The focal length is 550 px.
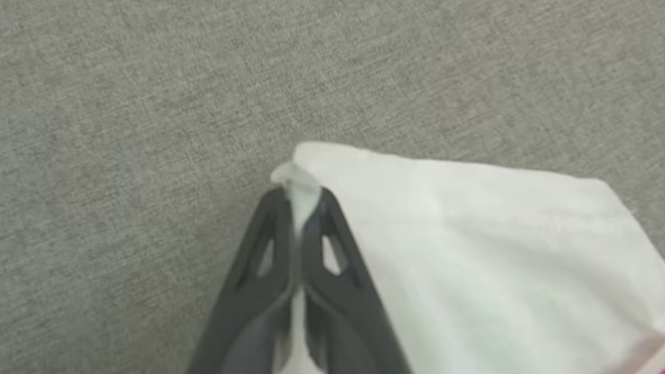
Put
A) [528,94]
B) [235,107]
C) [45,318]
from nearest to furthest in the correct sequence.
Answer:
[45,318], [235,107], [528,94]

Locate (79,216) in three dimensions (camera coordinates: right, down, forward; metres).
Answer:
(-0.061, 0.007, 0.128)

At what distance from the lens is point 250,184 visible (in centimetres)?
14.0

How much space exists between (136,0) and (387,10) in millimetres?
71

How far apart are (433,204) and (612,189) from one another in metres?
0.058

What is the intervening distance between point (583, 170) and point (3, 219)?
15.7cm

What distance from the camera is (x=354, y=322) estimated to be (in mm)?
77

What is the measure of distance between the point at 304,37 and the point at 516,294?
90 mm

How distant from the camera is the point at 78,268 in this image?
0.125 metres

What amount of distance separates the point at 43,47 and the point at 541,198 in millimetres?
139

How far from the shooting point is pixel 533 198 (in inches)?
6.16

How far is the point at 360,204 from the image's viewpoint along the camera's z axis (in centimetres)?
14.5

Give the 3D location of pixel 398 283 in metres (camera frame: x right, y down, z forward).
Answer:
(0.016, 0.024, 0.144)

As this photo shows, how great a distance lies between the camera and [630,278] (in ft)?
0.514

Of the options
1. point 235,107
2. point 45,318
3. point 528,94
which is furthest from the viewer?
point 528,94

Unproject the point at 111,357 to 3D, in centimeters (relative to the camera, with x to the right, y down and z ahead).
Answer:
(-5.1, 4.0, 12.4)

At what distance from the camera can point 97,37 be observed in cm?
13.8

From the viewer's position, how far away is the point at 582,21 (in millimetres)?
179

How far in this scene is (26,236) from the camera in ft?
0.405

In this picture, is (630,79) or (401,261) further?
(630,79)

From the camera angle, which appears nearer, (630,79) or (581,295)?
(581,295)

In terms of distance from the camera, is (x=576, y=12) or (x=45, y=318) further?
(x=576, y=12)
